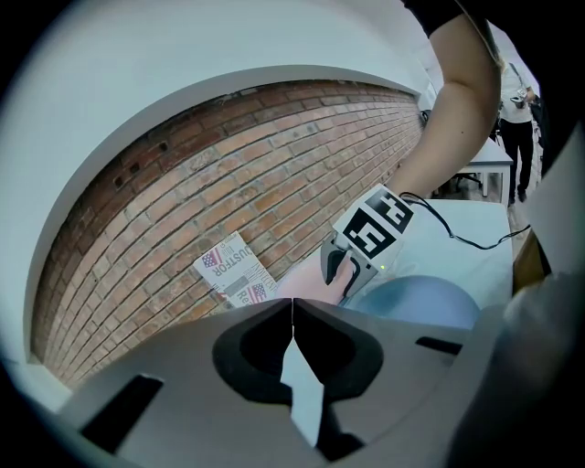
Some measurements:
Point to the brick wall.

[228, 182]

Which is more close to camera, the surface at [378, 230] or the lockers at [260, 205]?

Not in the image.

